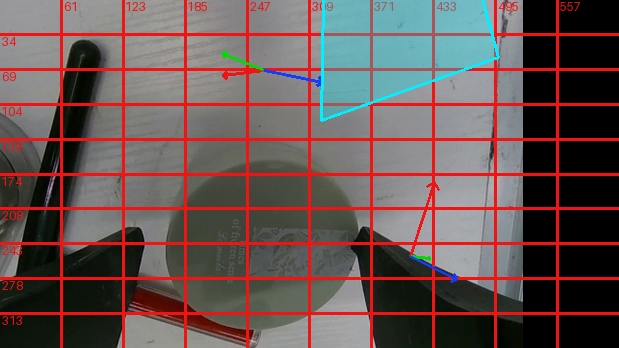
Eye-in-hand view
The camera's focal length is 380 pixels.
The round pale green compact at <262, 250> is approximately 7.4 cm in width.
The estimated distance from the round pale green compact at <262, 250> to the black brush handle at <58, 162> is 9.0 cm.
